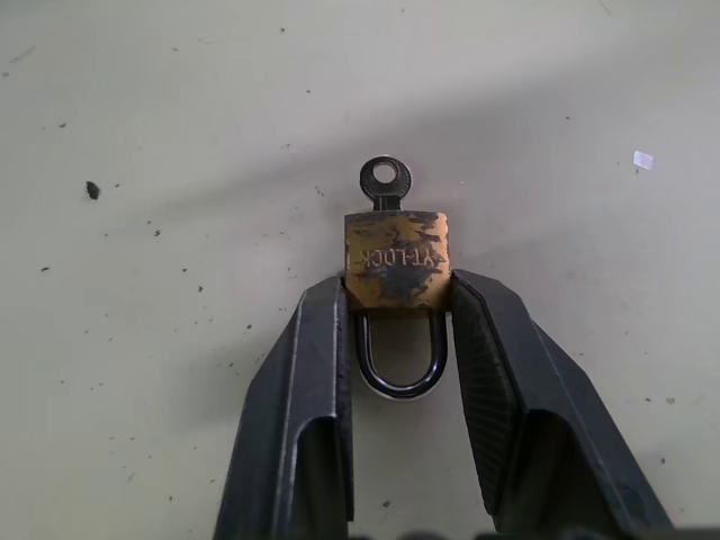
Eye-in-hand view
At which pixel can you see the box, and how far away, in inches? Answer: I can't see the box here.
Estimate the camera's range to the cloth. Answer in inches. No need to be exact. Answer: I can't spot any cloth.
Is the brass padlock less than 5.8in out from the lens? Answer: Yep.
